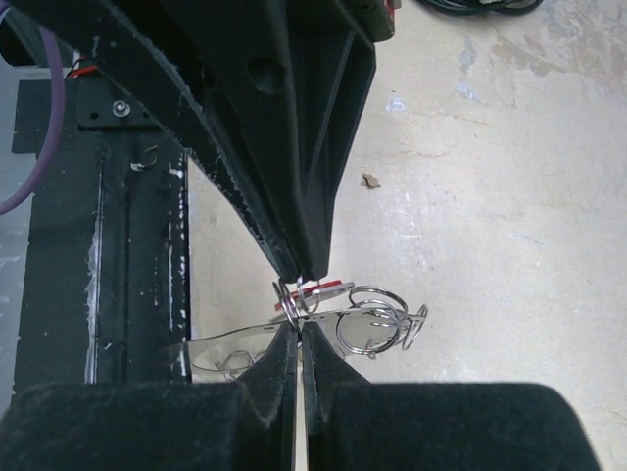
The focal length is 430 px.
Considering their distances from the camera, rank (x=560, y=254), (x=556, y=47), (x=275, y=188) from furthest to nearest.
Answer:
(x=556, y=47), (x=560, y=254), (x=275, y=188)

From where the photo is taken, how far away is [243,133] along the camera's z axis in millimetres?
105

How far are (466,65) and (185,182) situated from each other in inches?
10.94

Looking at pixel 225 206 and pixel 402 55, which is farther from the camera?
pixel 402 55

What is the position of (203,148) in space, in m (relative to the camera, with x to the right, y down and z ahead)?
(-0.029, -0.023, 0.111)

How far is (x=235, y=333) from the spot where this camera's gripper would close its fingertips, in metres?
0.166

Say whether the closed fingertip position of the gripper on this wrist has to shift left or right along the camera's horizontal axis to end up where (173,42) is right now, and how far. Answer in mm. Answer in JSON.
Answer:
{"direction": "left", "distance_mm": 26}

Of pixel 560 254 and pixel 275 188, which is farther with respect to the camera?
pixel 560 254

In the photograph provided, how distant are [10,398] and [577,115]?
1.662 ft

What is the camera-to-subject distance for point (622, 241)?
35.9 centimetres

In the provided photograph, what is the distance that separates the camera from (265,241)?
0.133 metres

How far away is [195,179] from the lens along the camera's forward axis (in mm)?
335

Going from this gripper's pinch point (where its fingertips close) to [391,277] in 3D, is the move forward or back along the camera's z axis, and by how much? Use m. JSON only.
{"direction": "forward", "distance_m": 0.179}

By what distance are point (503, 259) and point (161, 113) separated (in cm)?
30.8

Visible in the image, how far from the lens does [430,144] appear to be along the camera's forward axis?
368 mm

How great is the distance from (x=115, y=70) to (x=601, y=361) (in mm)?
375

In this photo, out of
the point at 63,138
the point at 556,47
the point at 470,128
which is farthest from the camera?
the point at 556,47

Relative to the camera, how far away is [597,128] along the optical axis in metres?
0.393

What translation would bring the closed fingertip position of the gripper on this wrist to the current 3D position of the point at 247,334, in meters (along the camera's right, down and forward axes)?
(-0.042, 0.041, 0.150)

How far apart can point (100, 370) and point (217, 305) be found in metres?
0.088

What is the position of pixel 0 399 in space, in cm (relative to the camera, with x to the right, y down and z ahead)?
(-20.1, 10.5, 26.5)

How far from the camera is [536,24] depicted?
1.395 ft

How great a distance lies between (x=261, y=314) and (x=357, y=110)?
0.200 m

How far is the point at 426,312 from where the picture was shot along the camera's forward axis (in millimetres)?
312

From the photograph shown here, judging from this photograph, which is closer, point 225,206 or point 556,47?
point 225,206

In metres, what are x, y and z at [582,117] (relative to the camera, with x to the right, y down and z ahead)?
(0.248, -0.109, 0.395)

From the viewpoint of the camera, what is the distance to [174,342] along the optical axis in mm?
293
